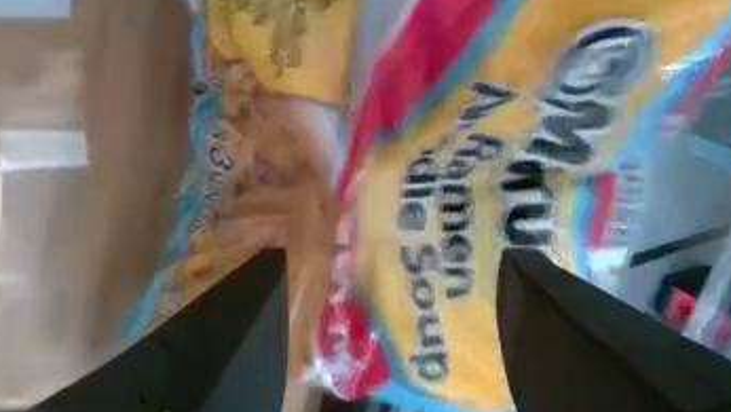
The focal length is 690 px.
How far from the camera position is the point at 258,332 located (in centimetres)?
8.1

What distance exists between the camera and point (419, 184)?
5.12 inches

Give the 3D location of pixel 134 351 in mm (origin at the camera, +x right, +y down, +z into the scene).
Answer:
(-24, 15, 70)

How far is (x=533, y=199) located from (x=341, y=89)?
4.4 centimetres

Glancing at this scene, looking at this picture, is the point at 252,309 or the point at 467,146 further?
the point at 467,146

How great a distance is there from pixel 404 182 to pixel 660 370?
0.222ft

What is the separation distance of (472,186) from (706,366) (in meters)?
0.066

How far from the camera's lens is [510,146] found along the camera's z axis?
12.9cm

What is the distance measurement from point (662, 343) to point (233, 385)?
4.6 cm

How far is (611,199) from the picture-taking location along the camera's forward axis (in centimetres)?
13.9

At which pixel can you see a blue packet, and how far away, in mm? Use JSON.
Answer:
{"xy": [493, 96], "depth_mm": 125}

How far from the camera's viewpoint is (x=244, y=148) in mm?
126

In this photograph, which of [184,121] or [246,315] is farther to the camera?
[184,121]

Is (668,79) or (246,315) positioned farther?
(668,79)

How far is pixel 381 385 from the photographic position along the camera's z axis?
0.146 meters

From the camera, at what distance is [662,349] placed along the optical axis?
0.073m

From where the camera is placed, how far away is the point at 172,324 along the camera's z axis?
7.7 centimetres

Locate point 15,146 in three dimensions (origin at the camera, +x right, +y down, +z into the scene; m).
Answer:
(-0.071, -0.012, 0.134)
